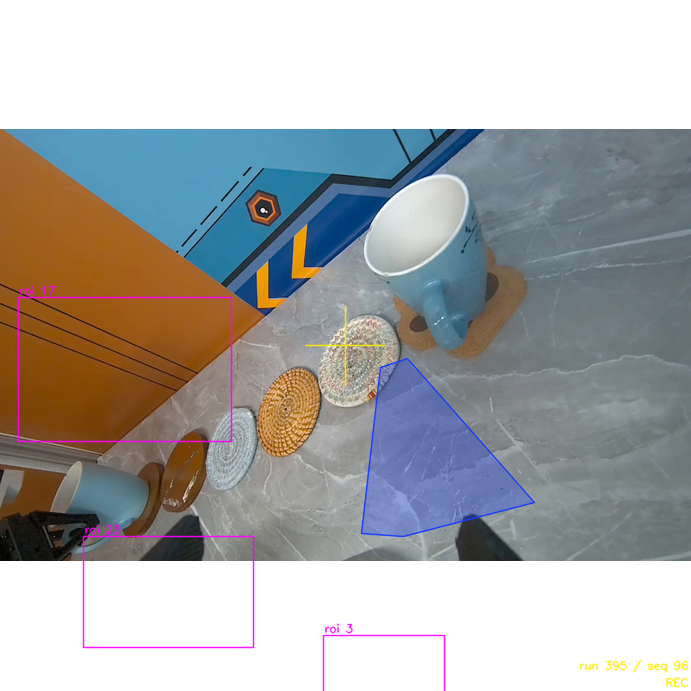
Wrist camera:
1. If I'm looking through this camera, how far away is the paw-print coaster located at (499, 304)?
279 mm
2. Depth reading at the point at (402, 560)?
239 mm
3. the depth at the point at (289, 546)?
303 mm
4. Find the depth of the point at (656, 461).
186 mm
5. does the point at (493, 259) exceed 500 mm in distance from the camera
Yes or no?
no
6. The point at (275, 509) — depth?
333 mm
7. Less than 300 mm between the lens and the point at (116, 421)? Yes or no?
no
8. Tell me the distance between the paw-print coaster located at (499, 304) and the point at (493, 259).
52 mm
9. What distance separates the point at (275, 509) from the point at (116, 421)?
561 mm
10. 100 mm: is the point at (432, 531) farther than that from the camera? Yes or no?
yes
